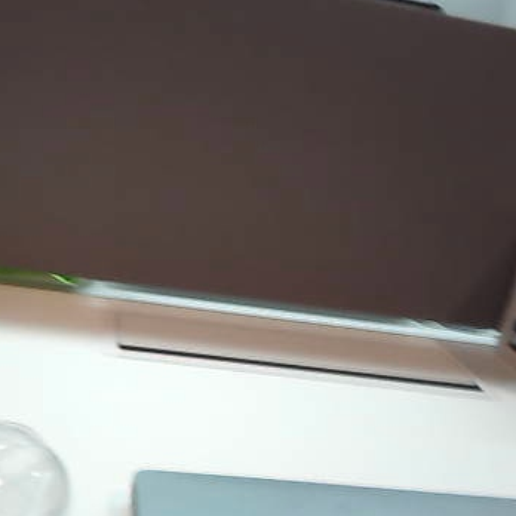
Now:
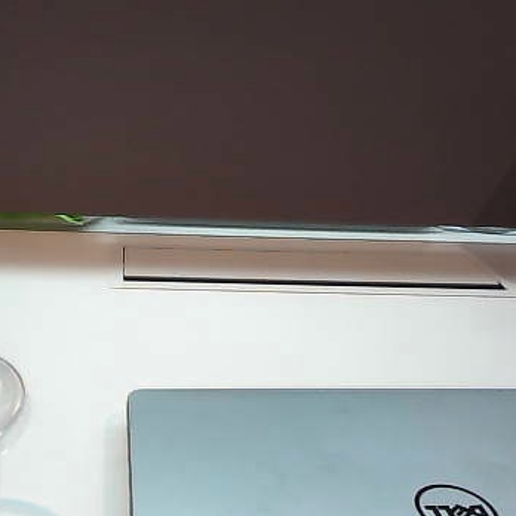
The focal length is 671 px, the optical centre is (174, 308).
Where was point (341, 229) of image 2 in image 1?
[326, 314]
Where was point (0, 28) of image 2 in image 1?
[22, 94]
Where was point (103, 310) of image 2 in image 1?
[100, 379]
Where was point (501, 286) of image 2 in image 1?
[478, 388]
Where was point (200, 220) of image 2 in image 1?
[193, 293]
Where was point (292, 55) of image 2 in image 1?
[297, 150]
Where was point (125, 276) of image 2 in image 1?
[120, 345]
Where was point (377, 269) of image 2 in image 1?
[361, 358]
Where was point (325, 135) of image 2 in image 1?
[320, 226]
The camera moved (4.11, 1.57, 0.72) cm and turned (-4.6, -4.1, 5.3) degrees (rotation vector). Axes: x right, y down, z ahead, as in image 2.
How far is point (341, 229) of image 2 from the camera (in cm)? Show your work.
Same point in image 1: (326, 314)
Lens distortion: small
Corrected for the turn = (326, 314) rotated by (4.6, 4.1, -5.3) degrees = (375, 243)
Disparity in x = 375 - 341 = 34 px
Pixels from centre = 375 - 174 = 201 px
Depth = (focal length * move right - pixels from centre * move ahead) / disparity = (671 * 4.11 - 201 * 0.72) / 34 = (2757.81 - 144.72) / 34 = 2613.09 / 34 = 76.9 cm
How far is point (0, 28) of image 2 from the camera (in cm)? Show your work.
Same point in image 1: (22, 94)
Lens distortion: small
Corrected for the turn = (22, 94) rotated by (4.6, 4.1, -5.3) degrees = (46, 50)
Disparity in x = 46 - 0 = 46 px
Pixels from centre = 46 - 174 = -128 px
Depth = (focal length * move right - pixels from centre * move ahead) / disparity = (671 * 4.11 - (-128) * 0.72) / 46 = (2757.81 - (-92.16)) / 46 = 2849.97 / 46 = 62.0 cm
